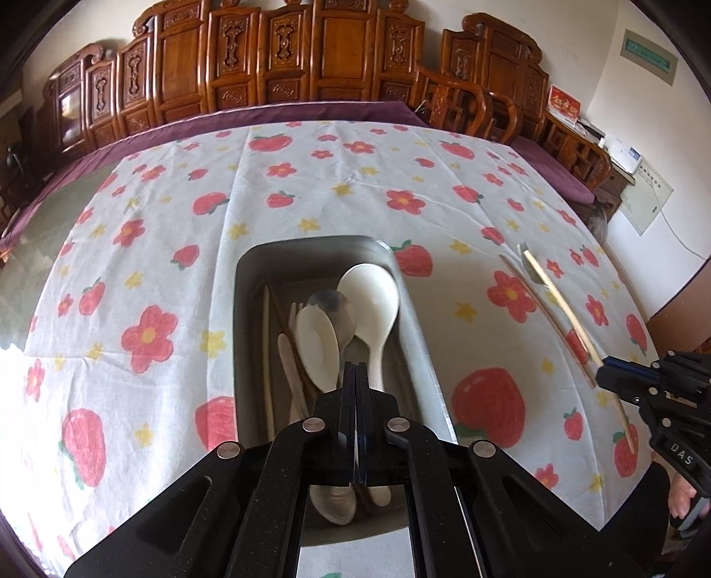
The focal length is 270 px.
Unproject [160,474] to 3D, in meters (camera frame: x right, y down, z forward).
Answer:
(-0.153, 0.135, 0.142)

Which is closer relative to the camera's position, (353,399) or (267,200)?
(353,399)

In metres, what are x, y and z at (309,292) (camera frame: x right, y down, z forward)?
(-0.041, -0.009, 0.247)

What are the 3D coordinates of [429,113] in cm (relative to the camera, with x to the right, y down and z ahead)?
(29.8, -75.0, 86.8)

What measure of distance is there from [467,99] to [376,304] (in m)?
0.895

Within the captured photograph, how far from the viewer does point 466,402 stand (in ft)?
0.683

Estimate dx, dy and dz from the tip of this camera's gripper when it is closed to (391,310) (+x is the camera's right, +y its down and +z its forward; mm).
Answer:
(29, -28, 83)

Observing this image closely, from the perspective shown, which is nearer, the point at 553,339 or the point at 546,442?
the point at 546,442

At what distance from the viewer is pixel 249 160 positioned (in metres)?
0.380

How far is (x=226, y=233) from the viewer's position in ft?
0.932

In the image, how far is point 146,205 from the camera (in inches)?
12.07

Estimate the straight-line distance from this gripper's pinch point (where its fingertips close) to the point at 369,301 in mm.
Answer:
101

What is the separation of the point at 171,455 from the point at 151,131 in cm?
125.0

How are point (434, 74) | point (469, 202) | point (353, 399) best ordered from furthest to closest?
point (434, 74) → point (469, 202) → point (353, 399)

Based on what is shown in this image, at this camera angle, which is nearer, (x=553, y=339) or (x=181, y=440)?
(x=181, y=440)

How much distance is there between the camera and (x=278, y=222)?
0.985 ft

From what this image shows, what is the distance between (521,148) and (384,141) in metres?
0.863

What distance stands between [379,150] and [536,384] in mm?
437

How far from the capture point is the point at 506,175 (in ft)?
1.538

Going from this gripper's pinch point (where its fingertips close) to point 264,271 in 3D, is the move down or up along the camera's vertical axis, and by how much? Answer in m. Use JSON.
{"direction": "up", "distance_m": 0.061}

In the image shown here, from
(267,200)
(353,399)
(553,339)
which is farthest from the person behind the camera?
(267,200)

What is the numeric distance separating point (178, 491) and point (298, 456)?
36mm

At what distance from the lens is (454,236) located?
322 millimetres

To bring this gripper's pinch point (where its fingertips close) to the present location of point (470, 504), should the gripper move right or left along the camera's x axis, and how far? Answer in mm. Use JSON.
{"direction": "right", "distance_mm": 33}

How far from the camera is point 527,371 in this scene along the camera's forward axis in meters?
0.229

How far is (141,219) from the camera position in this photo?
11.37 inches

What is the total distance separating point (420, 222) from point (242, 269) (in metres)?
0.228
